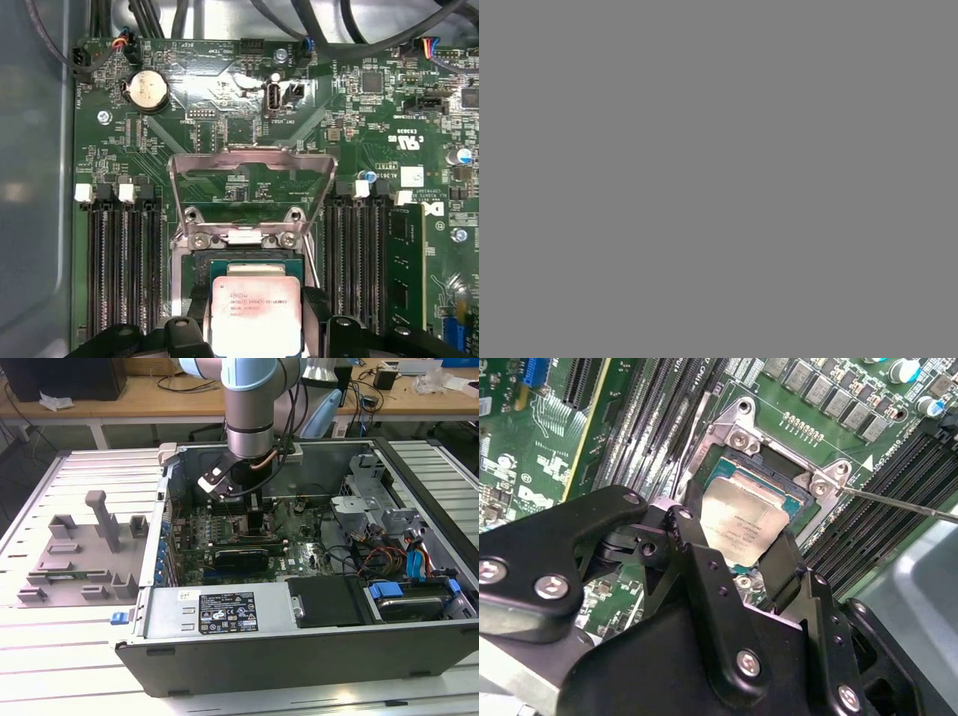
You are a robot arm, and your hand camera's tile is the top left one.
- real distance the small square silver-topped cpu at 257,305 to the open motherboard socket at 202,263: 3.4 centimeters
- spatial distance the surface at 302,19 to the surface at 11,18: 11.8 centimeters
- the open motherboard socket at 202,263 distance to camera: 15.8 centimeters
